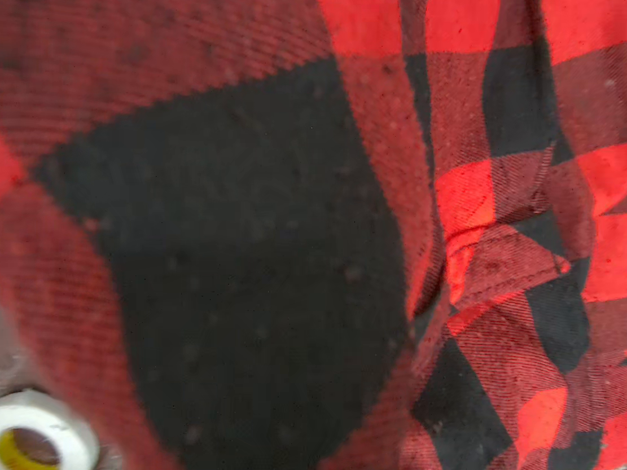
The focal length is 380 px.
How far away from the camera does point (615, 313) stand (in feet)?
0.573

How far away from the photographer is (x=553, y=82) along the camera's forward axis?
5.04 inches

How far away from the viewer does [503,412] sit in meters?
0.141

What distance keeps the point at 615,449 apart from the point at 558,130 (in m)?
0.157

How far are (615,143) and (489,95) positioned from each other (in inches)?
2.19

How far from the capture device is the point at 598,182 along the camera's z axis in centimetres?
14.6

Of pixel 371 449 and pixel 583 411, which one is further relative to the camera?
pixel 583 411

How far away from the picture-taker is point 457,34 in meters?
0.112

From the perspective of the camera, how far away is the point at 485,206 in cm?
13.7

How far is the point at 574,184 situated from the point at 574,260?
0.030 metres

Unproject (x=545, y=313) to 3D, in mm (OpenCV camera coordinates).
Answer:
(93, 29, 154)

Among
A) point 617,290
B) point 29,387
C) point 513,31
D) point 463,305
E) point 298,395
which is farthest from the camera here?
point 29,387

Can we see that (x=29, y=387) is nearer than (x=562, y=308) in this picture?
No

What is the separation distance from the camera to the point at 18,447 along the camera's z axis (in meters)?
0.261

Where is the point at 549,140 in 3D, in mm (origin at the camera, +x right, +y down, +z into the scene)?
(85, -32, 132)

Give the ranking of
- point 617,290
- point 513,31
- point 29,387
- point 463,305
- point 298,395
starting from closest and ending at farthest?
1. point 298,395
2. point 513,31
3. point 463,305
4. point 617,290
5. point 29,387

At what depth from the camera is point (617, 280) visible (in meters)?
0.170

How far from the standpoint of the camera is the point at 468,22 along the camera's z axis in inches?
4.50

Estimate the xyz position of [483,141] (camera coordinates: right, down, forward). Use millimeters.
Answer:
(60, -31, 129)

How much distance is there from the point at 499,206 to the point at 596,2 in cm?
7.3

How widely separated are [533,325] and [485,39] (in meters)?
0.105

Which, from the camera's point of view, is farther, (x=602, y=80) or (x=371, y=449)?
(x=602, y=80)

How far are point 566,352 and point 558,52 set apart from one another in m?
0.111
